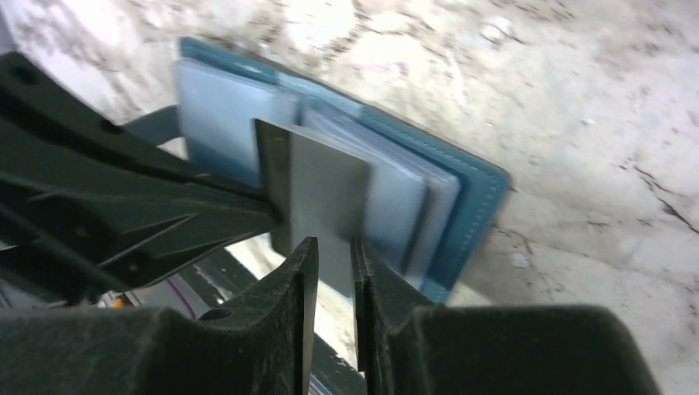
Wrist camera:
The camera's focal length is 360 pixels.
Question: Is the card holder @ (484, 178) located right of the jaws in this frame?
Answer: Yes

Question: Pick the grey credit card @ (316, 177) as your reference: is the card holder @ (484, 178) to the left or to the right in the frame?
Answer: Right

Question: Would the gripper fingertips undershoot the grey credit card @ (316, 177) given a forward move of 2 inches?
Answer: No

